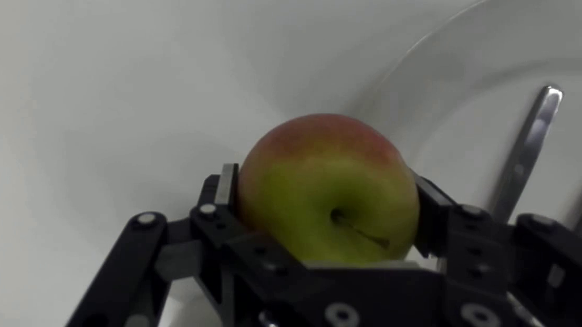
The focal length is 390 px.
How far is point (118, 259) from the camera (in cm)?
9.9
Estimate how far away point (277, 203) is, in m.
0.13
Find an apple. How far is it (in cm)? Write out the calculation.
Pixel: (320, 175)
Edges: (238, 185), (417, 193)
Size in pixels = √((417 − 238)² + (193 − 185)²) = 179 px
Real size ≈ 6.2 cm
Depth = focal length × real size ÷ size in pixels = 390 × 6.2 ÷ 179 = 13.5 cm
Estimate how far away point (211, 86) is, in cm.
22.3
